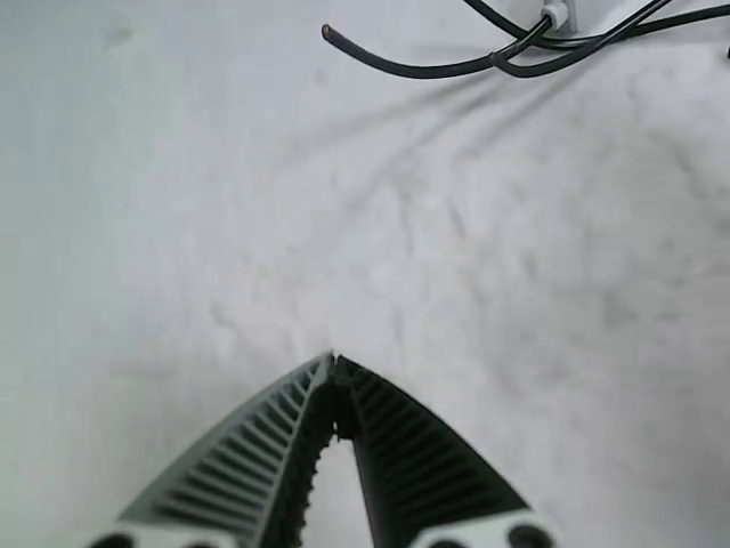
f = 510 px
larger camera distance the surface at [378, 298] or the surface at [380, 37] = The surface at [380, 37]
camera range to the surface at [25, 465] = 21.9cm
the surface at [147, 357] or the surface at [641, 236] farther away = The surface at [147, 357]
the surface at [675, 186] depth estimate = 19.4cm
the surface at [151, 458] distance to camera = 20.6cm
